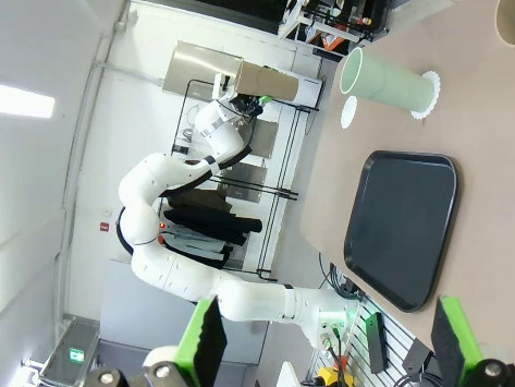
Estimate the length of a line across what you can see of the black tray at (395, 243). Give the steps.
Real size ≈ 26.5 cm
Edge pixels: (382, 295), (417, 154)
Apparent size = √((417 - 382)² + (295 - 154)²) = 145 px
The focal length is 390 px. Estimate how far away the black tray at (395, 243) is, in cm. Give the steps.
Distance = focal length · real size / apparent size = 390 · 26.5 / 145 = 71.3 cm
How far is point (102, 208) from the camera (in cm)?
428.0
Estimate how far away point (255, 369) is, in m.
4.684
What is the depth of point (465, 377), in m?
0.096
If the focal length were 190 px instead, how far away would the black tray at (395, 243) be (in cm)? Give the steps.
Distance = focal length · real size / apparent size = 190 · 26.5 / 145 = 34.7 cm
